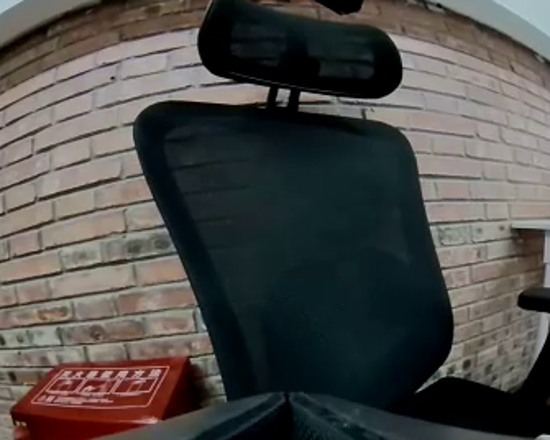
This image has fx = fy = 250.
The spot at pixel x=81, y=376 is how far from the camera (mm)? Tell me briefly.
Depth: 395 millimeters.
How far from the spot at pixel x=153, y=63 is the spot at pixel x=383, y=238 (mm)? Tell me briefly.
Best guess: 655 millimeters.
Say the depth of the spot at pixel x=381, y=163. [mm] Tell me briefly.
Looks like 489 millimeters.
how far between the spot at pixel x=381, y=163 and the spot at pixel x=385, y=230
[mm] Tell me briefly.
Best guess: 148 millimeters.
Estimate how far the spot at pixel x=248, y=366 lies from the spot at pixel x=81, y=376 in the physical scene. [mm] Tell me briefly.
~447 millimeters
